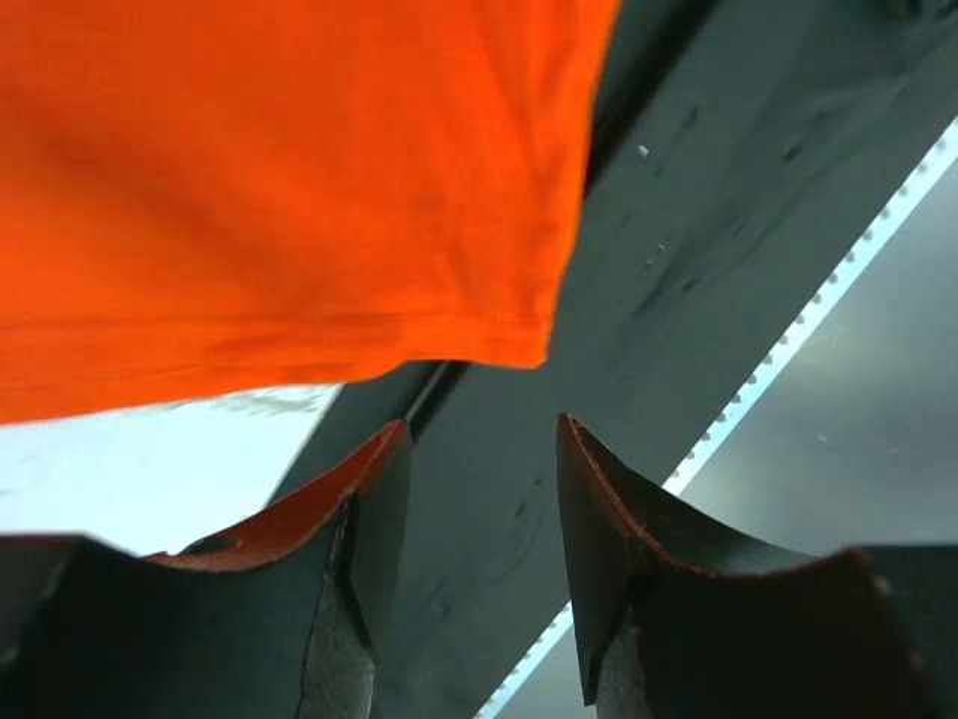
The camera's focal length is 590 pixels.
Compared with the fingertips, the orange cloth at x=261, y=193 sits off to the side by 6.8 centimetres left.
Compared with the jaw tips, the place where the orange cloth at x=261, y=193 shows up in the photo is higher.
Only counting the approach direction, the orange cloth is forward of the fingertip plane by 7.5 centimetres.
